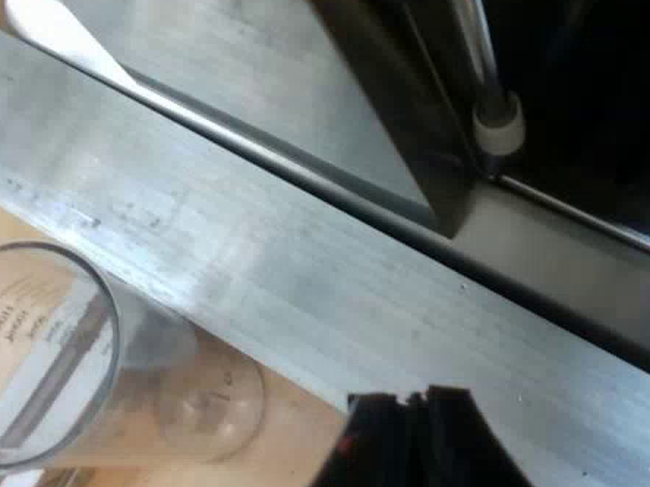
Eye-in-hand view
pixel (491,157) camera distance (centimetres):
23
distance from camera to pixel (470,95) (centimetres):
20
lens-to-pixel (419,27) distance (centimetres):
16
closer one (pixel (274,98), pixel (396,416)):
pixel (396,416)
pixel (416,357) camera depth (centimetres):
24
